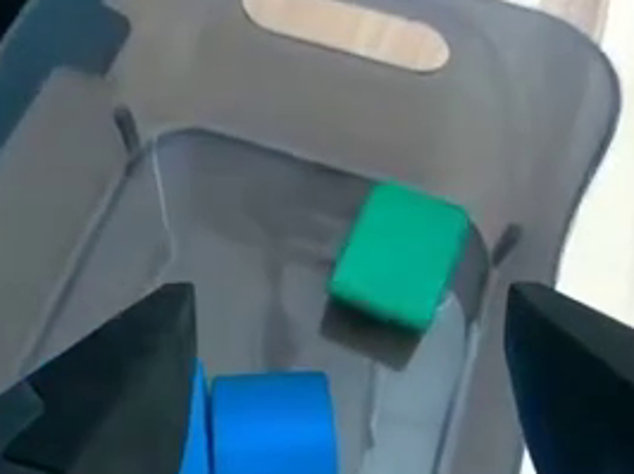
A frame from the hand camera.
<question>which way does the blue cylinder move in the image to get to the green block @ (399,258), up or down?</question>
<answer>Up</answer>
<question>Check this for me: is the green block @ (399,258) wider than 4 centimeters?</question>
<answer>No</answer>
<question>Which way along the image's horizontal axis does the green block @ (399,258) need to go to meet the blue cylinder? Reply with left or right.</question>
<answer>Left</answer>
